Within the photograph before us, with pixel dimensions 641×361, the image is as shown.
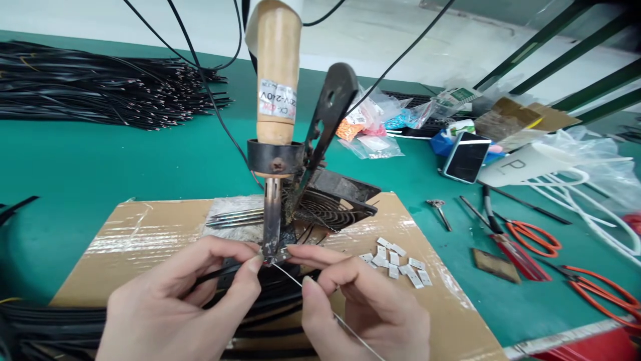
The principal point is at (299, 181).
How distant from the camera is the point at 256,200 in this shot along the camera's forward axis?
209 mm

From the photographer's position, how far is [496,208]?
332 mm

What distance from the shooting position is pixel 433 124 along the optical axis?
1.590 ft

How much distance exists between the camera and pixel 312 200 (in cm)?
18.0

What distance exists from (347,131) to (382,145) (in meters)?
0.106

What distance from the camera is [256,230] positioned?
18.0 cm

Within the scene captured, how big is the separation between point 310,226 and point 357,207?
103 millimetres

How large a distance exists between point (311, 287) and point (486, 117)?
74.7 cm

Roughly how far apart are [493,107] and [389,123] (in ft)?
1.011

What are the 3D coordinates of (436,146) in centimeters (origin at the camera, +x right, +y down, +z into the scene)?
(39.1, -13.4, 45.1)

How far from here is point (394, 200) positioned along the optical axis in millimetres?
307

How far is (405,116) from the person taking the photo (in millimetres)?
449

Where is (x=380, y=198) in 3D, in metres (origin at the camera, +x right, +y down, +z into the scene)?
(0.159, 0.042, 0.307)

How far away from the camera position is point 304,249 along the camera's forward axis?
13.7cm

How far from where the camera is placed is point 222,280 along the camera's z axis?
12.5 centimetres

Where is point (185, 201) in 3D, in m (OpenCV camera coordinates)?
(-0.177, 0.041, 0.248)
